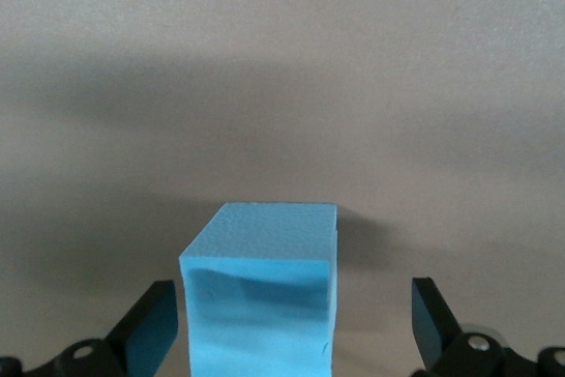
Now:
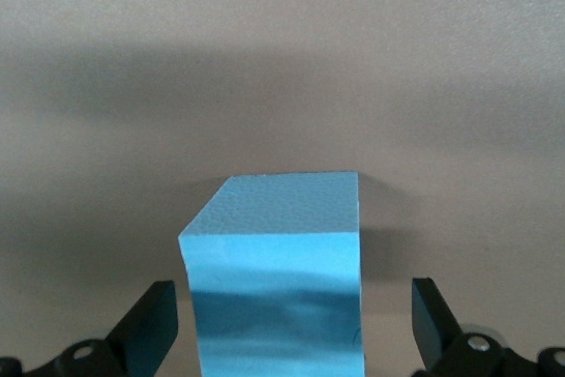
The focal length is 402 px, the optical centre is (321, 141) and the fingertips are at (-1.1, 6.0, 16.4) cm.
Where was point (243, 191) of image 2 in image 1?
[236, 217]
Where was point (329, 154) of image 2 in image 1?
[318, 180]
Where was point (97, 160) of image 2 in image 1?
[98, 169]
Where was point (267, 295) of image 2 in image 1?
[251, 310]
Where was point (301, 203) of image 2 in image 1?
[284, 232]
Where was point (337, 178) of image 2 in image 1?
[318, 210]
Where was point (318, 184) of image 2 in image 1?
[301, 215]
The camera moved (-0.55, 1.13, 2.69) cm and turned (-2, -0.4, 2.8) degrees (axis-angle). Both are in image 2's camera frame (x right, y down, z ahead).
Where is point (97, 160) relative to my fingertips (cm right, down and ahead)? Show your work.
Match in image 1: (98, 169)
Lens distortion: small
Without the rotation = (98, 169) rotated by (2, 0.4, -2.8) degrees = (103, 166)
Parallax in x = 103 - 97 = 6 px, too small to triangulate
Depth ~ 18.7 cm
Right of the camera = (x - centre x) * depth / focal length = (97 - 321) * 18.7 / 402 = -10.4 cm
Down from the camera = (y - centre y) * depth / focal length = (160 - 141) * 18.7 / 402 = 0.9 cm
From the fingertips = (right, down, depth) - fingertips = (-10.4, 0.9, 18.7) - (-1.1, 6.0, 16.4) = (-9.3, -5.1, 2.3) cm
If I closed now, would that point be between the fingertips? no
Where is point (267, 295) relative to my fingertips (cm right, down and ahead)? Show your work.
Match in image 1: (251, 310)
Lens distortion: small
Without the rotation = (251, 310) rotated by (2, 0.4, -2.8) degrees = (263, 297)
Parallax in x = 263 - 267 = -4 px, too small to triangulate
Depth ~ 13.0 cm
Right of the camera = (x - centre x) * depth / focal length = (267 - 321) * 13.0 / 402 = -1.7 cm
Down from the camera = (y - centre y) * depth / focal length = (295 - 141) * 13.0 / 402 = 5.0 cm
From the fingertips = (right, down, depth) - fingertips = (-1.7, 5.0, 13.0) - (-1.1, 6.0, 16.4) = (-0.6, -1.0, -3.4) cm
If I closed now, would that point be between the fingertips? maybe
